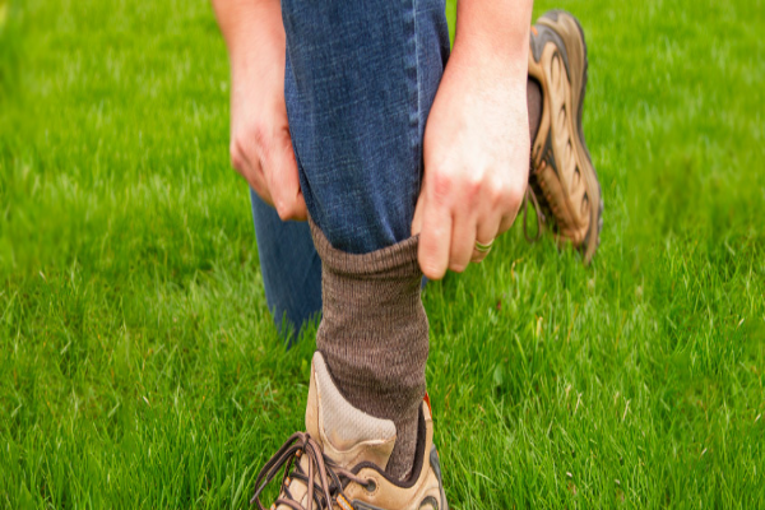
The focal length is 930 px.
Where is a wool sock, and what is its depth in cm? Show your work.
Location: (375, 337)
Opposite edges: (311, 222), (406, 477)
Apparent size = √((406 − 311)² + (477 − 222)²) = 272 px
Actual size ≈ 22.4 cm
Depth = focal length × actual size ÷ apparent size = 930 × 22.4 ÷ 272 = 76.6 cm
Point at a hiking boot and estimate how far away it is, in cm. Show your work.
Location: (562, 135)
Opposite edges: (552, 10), (585, 263)
Apparent size = √((585 − 552)² + (263 − 10)²) = 255 px
Actual size ≈ 31.5 cm
Depth = focal length × actual size ÷ apparent size = 930 × 31.5 ÷ 255 = 114.9 cm
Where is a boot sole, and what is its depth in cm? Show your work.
Location: (578, 115)
Opposite edges: (562, 10), (590, 260)
Apparent size = √((590 − 562)² + (260 − 10)²) = 252 px
Actual size ≈ 32.2 cm
Depth = focal length × actual size ÷ apparent size = 930 × 32.2 ÷ 252 = 118.8 cm
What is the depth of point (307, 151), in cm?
72.5
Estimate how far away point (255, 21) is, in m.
0.81
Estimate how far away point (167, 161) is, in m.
1.43
